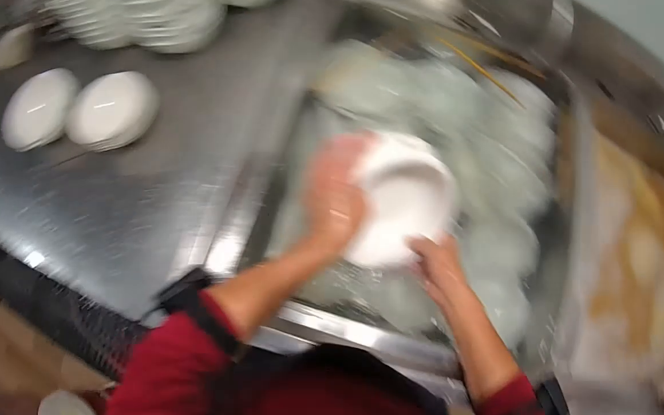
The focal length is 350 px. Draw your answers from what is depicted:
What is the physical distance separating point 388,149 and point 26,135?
26.91 inches

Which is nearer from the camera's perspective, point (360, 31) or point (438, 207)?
point (438, 207)

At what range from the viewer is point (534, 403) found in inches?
12.79

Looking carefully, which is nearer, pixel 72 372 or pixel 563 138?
pixel 563 138

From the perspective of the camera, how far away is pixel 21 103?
506mm

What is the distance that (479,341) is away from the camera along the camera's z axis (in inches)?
15.48

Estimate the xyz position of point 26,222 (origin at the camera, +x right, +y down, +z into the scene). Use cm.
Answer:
(-66.8, 1.8, 55.5)

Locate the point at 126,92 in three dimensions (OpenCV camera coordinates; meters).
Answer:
(-0.371, -0.220, 0.543)

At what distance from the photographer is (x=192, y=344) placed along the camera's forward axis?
291 mm

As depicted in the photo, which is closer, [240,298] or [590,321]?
[240,298]

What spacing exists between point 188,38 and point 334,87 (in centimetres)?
29.0

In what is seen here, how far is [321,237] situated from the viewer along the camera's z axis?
0.38 m

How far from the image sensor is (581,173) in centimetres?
53.1

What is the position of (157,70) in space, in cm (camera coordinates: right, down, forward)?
(-36.0, -29.8, 63.9)

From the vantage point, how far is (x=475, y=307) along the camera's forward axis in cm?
41.1

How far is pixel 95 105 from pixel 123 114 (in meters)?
0.07

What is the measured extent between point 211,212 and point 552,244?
0.57 meters

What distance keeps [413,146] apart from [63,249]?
666mm

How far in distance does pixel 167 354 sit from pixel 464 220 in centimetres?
51.7

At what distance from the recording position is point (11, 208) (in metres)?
0.56

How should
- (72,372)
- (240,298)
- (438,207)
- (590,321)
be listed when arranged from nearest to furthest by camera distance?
(240,298), (438,207), (590,321), (72,372)

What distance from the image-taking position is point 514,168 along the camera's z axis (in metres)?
0.58

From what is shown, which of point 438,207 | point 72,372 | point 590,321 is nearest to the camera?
point 438,207
